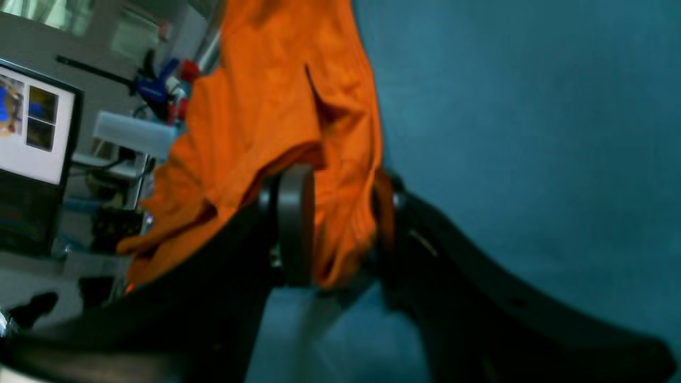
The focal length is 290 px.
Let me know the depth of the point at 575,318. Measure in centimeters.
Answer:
5 centimeters
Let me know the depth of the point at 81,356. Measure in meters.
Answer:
0.04 meters
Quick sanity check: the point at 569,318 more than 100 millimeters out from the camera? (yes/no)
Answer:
No
